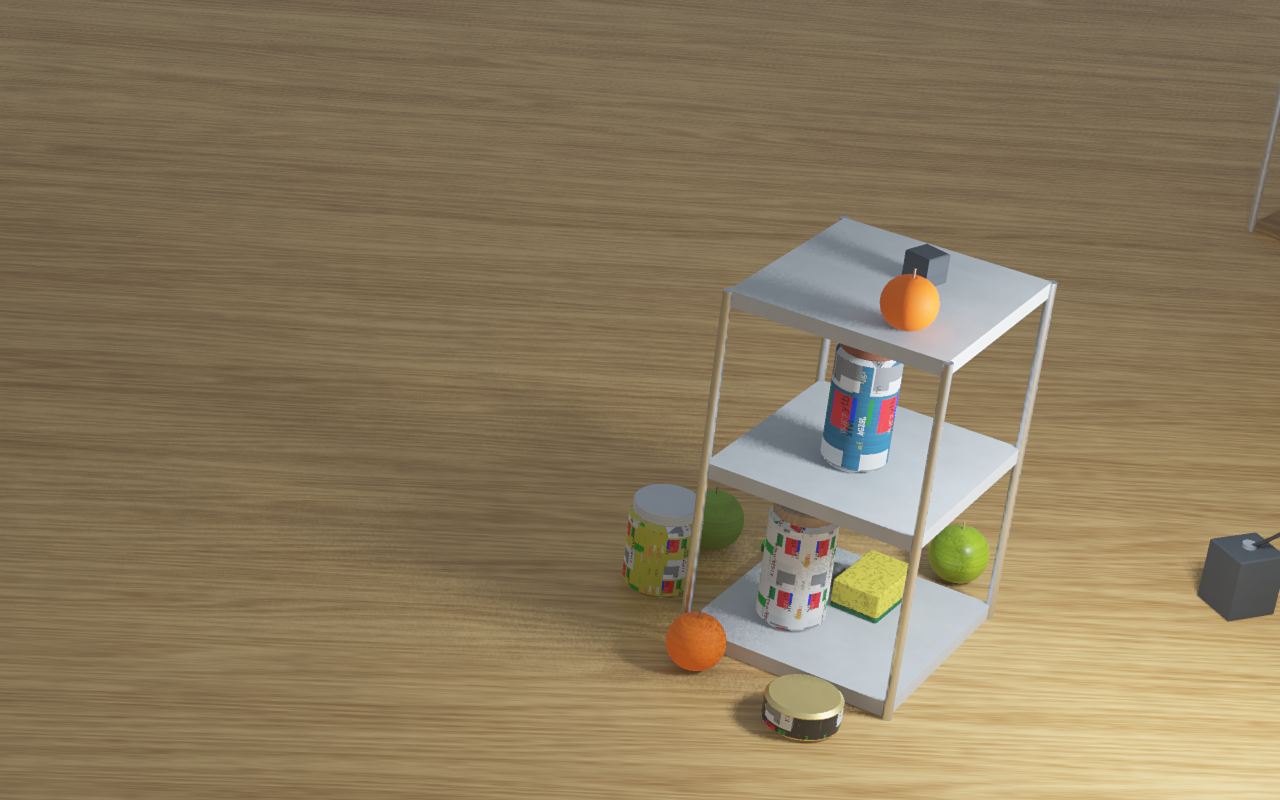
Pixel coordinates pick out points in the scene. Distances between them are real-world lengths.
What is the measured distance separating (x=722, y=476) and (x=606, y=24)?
2.19 m

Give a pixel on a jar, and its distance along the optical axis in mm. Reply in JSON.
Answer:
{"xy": [860, 410], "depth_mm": 2779}

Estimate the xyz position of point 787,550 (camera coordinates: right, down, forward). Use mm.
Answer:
(161, 164, 2856)

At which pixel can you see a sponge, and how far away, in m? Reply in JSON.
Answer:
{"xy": [870, 587], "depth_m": 2.936}

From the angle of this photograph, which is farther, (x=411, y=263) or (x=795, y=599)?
(x=411, y=263)

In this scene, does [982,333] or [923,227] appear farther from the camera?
[923,227]

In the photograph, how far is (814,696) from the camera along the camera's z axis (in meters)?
2.75

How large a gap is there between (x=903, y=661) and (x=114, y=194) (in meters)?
1.57

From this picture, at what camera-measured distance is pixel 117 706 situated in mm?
2661

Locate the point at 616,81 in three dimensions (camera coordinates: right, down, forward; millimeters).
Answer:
(-41, -555, 4557)

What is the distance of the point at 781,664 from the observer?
2.84 m

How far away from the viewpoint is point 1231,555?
119.83 inches

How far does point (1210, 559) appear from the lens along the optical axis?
308.0cm

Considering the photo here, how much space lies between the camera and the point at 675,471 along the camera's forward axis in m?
3.26

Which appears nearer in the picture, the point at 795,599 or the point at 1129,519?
the point at 795,599

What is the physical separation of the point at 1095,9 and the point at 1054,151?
0.89 meters

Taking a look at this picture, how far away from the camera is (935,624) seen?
2.95 m

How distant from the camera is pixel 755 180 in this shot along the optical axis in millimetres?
4196

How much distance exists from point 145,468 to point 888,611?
0.90 meters
